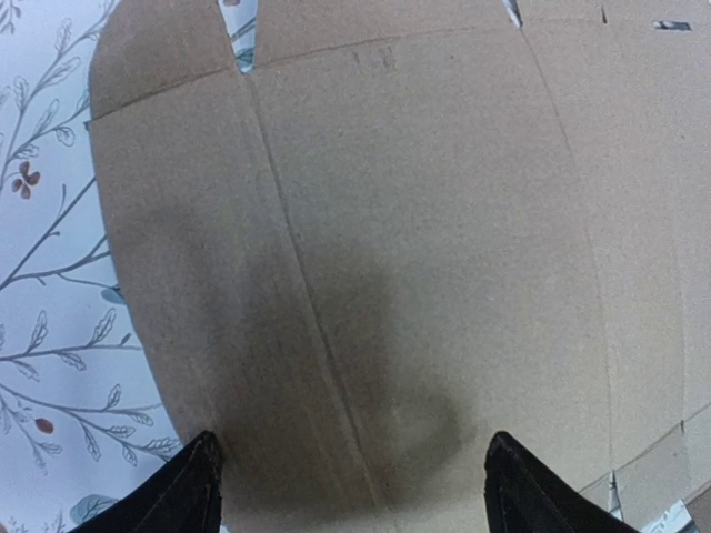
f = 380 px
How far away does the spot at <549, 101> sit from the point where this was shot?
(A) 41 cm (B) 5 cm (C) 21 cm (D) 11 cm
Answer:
D
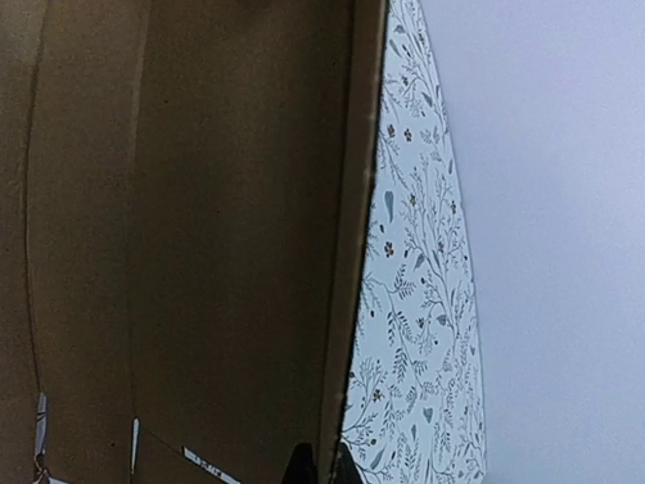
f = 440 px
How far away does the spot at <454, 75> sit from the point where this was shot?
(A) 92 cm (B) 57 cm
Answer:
B
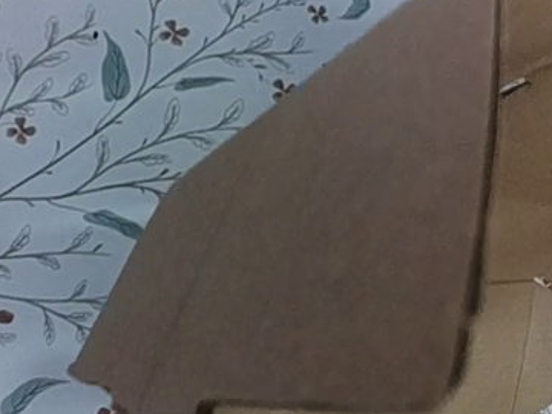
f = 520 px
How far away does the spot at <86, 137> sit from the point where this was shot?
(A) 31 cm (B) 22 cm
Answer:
B
